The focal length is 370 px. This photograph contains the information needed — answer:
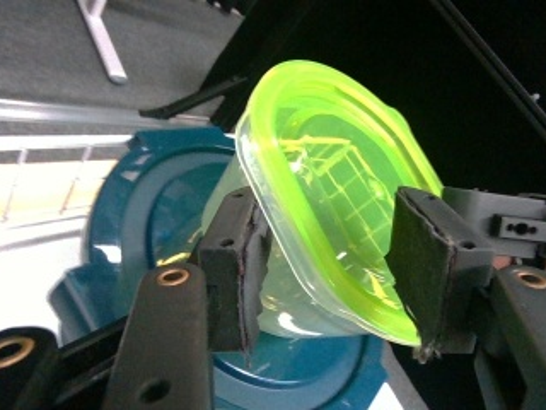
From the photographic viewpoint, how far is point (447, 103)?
3.420 feet

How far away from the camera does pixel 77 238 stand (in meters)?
0.19

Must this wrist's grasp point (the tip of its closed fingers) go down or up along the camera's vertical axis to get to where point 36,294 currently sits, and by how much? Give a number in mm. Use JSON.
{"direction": "down", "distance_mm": 32}

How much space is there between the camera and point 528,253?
135 millimetres

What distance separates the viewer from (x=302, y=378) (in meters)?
0.14

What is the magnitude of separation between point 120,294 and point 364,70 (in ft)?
3.99

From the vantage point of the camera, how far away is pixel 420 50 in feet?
3.50

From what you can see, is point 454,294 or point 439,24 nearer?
point 454,294

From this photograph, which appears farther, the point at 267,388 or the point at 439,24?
the point at 439,24

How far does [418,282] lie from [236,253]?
0.144 feet

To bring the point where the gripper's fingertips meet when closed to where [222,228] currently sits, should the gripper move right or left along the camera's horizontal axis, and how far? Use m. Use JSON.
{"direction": "left", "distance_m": 0.028}

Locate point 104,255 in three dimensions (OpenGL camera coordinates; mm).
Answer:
(-54, -16, -123)

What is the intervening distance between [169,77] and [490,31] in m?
1.29

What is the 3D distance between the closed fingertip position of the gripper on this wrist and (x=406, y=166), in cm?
7.0

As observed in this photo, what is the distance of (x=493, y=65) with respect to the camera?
95.1cm

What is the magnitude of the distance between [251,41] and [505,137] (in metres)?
0.91

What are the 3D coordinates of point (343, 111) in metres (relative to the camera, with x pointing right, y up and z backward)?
(0.031, 0.040, -0.159)

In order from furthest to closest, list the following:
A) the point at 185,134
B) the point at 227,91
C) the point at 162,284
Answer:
the point at 227,91 → the point at 185,134 → the point at 162,284

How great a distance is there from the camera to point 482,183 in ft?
3.33

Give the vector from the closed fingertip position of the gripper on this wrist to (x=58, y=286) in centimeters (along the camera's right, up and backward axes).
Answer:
(-8.0, -1.7, -0.1)

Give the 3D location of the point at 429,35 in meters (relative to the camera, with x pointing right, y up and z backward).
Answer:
(0.452, 0.492, -1.042)

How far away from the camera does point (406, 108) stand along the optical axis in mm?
1120

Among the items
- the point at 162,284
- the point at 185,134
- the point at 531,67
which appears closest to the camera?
the point at 162,284

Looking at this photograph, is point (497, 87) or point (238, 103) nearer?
point (497, 87)

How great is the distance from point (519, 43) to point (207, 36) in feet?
5.49

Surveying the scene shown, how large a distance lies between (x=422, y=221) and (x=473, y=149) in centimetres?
108.6

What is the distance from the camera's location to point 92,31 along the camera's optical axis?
5.005 ft
